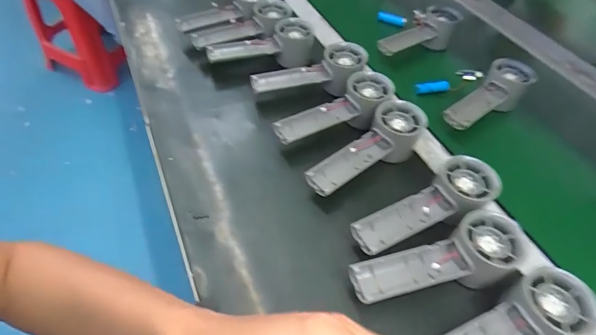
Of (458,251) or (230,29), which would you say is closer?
(458,251)

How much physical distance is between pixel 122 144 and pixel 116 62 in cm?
32.1

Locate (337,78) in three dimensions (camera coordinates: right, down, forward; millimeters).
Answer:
(52, -120, 480)

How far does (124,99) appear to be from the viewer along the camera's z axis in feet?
4.308

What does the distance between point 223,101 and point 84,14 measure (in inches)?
37.05

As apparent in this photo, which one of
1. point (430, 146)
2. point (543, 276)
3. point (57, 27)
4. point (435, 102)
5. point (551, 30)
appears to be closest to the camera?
point (543, 276)

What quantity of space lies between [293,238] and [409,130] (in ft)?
0.606

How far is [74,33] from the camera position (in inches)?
48.28

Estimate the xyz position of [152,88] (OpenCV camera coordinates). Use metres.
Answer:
(-0.201, -0.110, 0.490)

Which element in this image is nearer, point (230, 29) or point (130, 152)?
point (230, 29)

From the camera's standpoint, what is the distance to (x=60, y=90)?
142.5 cm

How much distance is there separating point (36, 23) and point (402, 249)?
1546 millimetres

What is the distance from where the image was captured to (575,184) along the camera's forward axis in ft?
1.683

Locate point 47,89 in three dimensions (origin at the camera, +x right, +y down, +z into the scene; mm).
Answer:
(-1021, -318, 1437)

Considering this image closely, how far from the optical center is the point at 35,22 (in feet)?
4.230

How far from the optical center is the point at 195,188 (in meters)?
0.398

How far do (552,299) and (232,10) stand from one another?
0.541 metres

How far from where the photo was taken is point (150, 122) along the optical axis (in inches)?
17.65

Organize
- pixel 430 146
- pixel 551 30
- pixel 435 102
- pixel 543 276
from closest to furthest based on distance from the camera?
pixel 543 276 → pixel 430 146 → pixel 435 102 → pixel 551 30

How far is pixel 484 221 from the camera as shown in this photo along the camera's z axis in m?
0.348

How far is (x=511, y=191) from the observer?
0.550m

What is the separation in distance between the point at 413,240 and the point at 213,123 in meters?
0.280

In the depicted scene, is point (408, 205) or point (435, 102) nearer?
point (408, 205)
